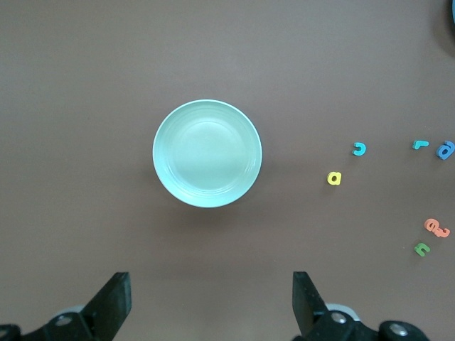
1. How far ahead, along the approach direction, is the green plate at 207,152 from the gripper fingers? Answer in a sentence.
The along-axis distance from the fingertips to the green plate at 207,152 works out to 36 cm.
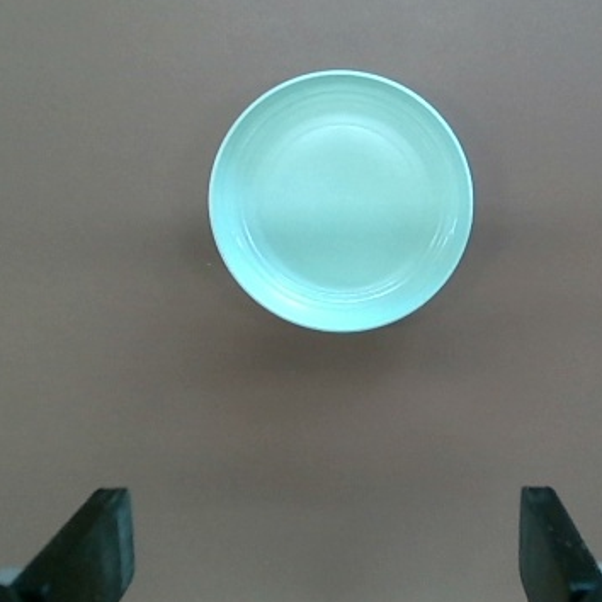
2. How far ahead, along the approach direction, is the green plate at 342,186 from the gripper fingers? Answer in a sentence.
The along-axis distance from the fingertips to the green plate at 342,186 works out to 35 cm.
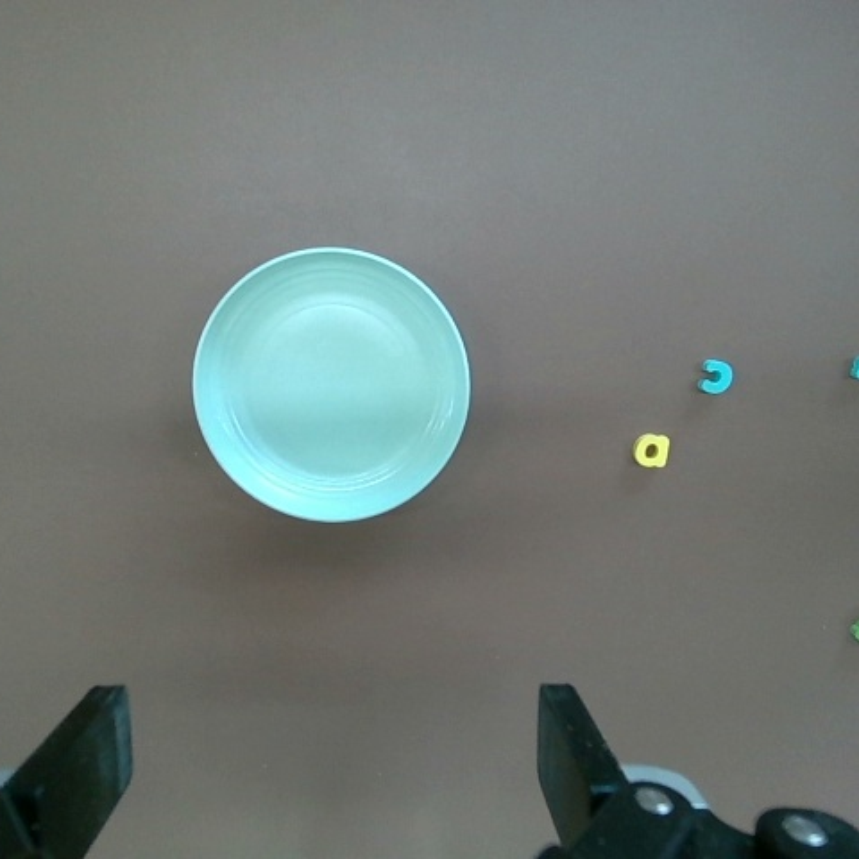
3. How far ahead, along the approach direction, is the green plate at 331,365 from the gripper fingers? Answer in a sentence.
The along-axis distance from the fingertips to the green plate at 331,365 works out to 35 cm.
